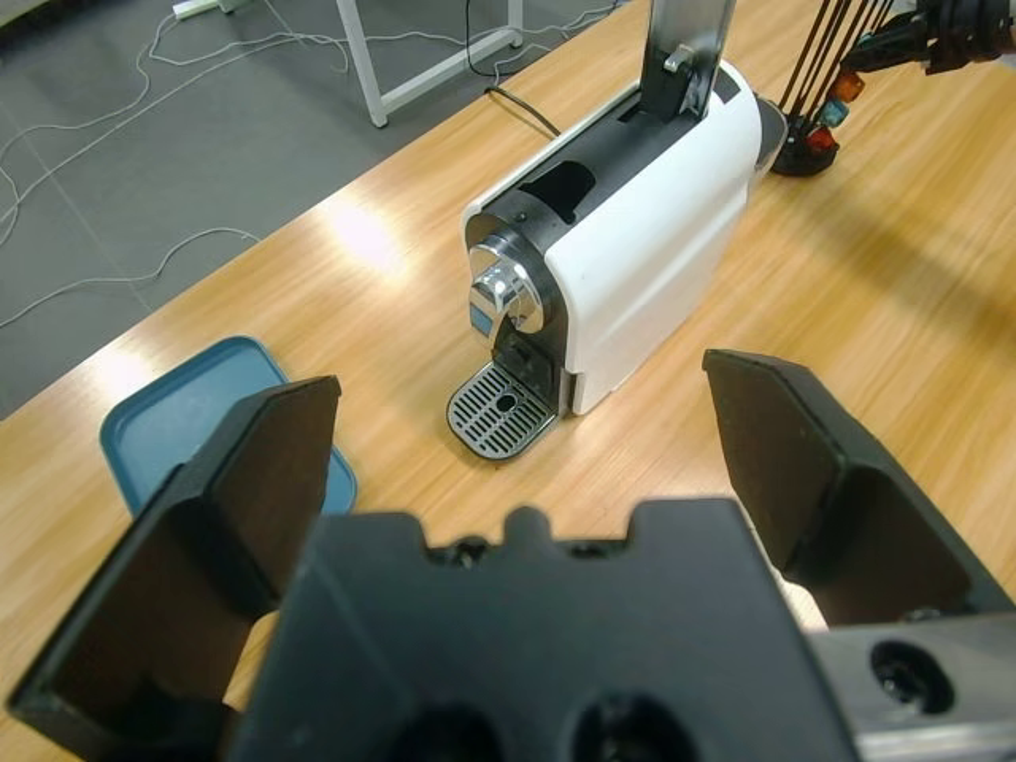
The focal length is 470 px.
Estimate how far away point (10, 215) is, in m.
1.690
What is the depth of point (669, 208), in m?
0.283
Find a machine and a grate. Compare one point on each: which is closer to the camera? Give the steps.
Machine: pixel (594, 246), depth ~ 25.8 cm
Grate: pixel (496, 413), depth ~ 42.0 cm
Depths: 25.8 < 42.0
Closer: machine
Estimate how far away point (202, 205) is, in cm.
165.4
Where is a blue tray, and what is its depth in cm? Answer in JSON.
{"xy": [153, 432], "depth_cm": 45.0}
